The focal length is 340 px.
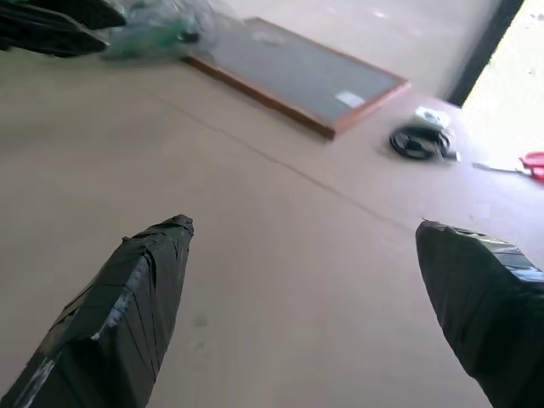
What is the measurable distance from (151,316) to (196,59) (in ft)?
1.571

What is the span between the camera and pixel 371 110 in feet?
1.483

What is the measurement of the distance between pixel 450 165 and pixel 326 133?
0.152 metres

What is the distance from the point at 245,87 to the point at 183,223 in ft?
1.270

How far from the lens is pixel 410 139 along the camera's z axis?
0.402m

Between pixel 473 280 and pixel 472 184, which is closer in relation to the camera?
pixel 473 280

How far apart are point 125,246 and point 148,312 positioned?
16mm

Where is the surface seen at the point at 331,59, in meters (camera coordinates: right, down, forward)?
(0.113, -0.259, 0.585)

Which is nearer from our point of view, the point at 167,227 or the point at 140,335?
the point at 140,335

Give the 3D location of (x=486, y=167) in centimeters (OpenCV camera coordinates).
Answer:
(26.4, -4.6, 39.8)

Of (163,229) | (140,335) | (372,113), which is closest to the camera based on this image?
(140,335)

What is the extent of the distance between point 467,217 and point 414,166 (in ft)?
0.276

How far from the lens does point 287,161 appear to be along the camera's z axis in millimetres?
356

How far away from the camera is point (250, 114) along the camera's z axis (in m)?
0.419

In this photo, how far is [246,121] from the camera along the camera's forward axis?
0.406m

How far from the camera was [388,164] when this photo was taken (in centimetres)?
37.7

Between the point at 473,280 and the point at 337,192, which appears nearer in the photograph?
the point at 473,280

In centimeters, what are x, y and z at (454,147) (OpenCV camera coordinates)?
(23.7, -7.4, 42.0)

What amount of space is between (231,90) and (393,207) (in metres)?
0.268

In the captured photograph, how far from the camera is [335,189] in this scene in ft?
1.087

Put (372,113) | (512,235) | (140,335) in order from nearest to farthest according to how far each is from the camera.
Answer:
(140,335), (512,235), (372,113)

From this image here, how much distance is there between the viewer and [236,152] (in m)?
0.357

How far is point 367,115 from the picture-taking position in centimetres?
44.8
